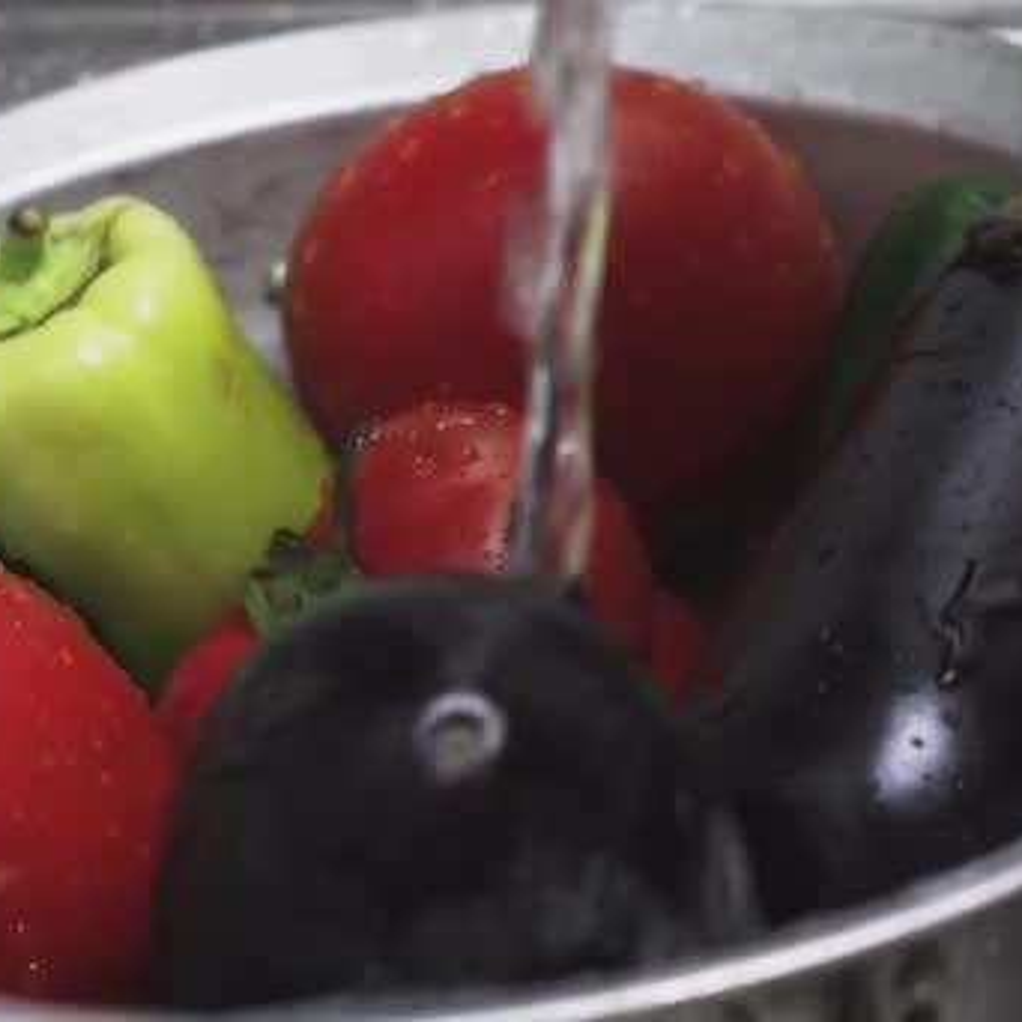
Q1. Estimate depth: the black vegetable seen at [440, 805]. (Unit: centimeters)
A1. Approximately 47.6 centimeters.

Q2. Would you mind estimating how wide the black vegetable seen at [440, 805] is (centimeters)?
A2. 6.4 centimeters wide.

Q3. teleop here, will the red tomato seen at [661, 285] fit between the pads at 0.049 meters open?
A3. Nope

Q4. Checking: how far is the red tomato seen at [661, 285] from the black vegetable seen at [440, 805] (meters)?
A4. My estimate is 0.176 meters.

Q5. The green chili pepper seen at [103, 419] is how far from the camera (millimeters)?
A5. I'd estimate 624 millimeters.

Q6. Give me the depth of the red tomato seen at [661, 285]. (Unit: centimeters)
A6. That's 63.4 centimeters.

